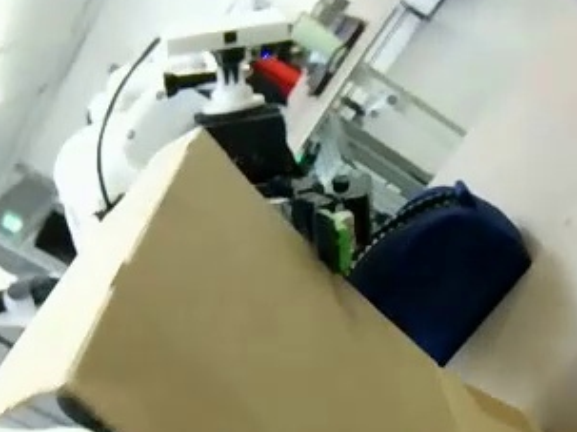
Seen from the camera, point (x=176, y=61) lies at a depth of 43 centimeters.
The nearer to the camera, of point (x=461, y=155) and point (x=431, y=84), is point (x=461, y=155).
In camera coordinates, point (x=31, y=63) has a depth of 471 centimeters.
